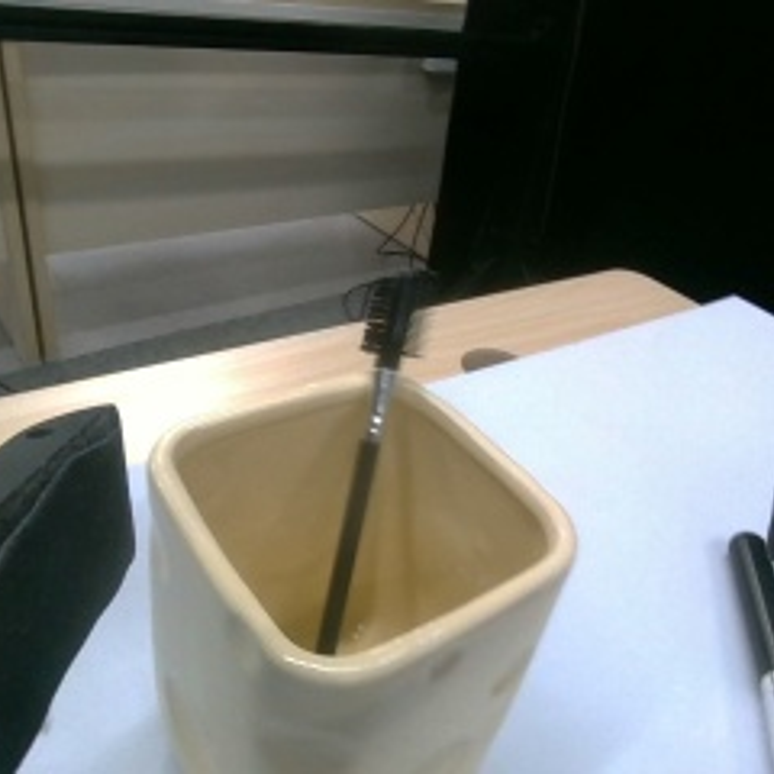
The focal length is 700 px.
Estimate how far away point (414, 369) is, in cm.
44.7
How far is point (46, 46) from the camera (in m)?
1.158
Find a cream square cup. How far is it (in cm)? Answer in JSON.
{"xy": [388, 707], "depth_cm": 13.3}
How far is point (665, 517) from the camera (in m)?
0.334
